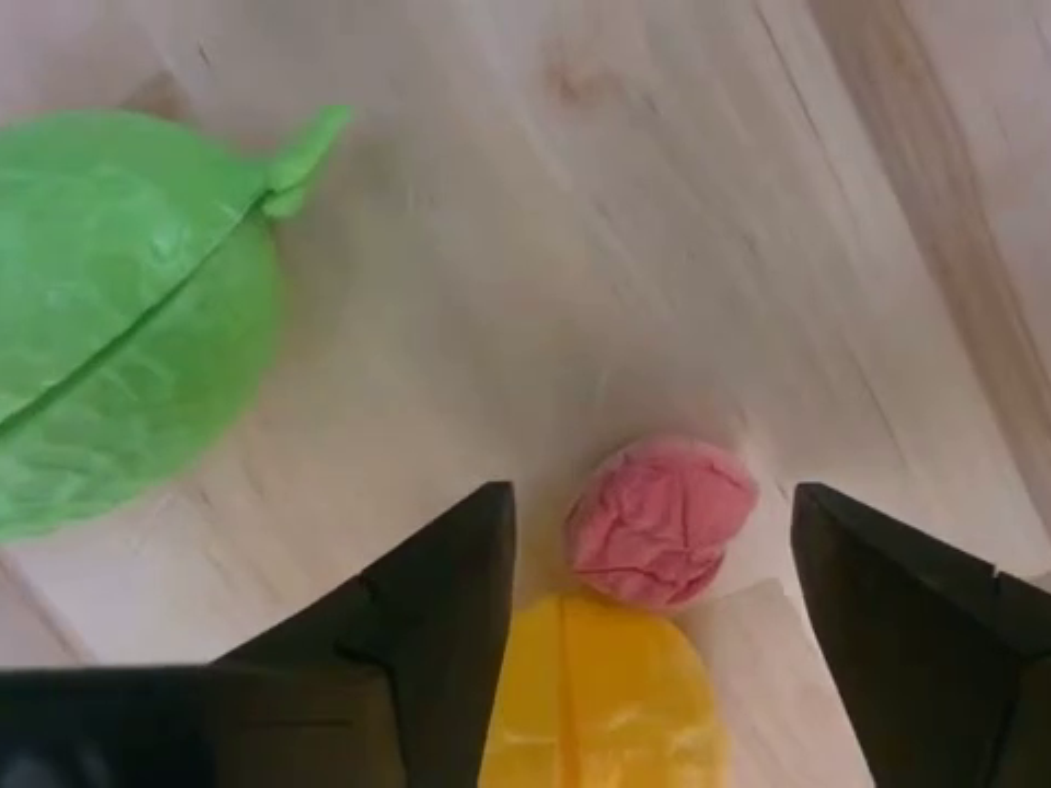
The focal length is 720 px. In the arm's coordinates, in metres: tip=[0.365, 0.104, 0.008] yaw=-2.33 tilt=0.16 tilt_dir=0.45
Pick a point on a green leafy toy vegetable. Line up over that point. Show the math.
Green leafy toy vegetable: pixel (75, 318)
Where the gripper would land: (675, 513)
Error right in the picture ≈ -0.066 m
Error up in the picture ≈ 0.035 m
Picture right, in the arm's axes = (cos(yaw), sin(yaw)) = (cos(-2.33), sin(-2.33)) = (-0.688, -0.725)
Picture up, in the arm's axes = (-sin(yaw), cos(yaw)) = (0.725, -0.688)
Move = error right × picture right + error up × picture up = -0.066 × (-0.688, -0.725) + 0.035 × (0.725, -0.688) = (0.071, 0.024) m
New position = tip + move = (0.365, 0.104) + (0.071, 0.024) = (0.436, 0.128) m
Distance to move = √(0.071² + 0.024²) = 0.075 m
Lined up to begin with (within 0.02 m)? 0.075 ≥ 0.02, so no
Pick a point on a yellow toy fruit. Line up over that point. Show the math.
Yellow toy fruit: pixel (598, 699)
Where the gripper would land: (675, 513)
Error right in the picture ≈ -0.009 m
Error up in the picture ≈ -0.021 m
Picture right, in the arm's axes = (cos(yaw), sin(yaw)) = (cos(-2.33), sin(-2.33)) = (-0.688, -0.725)
Picture up, in the arm's axes = (-sin(yaw), cos(yaw)) = (0.725, -0.688)
Move = error right × picture right + error up × picture up = -0.009 × (-0.688, -0.725) + (-0.021) × (0.725, -0.688) = (-0.009, 0.021) m
New position = tip + move = (0.365, 0.104) + (-0.009, 0.021) = (0.356, 0.125) m
Distance to move = √((-0.009)² + 0.021²) = 0.023 m
Lined up to begin with (within 0.02 m)? 0.023 ≥ 0.02, so no
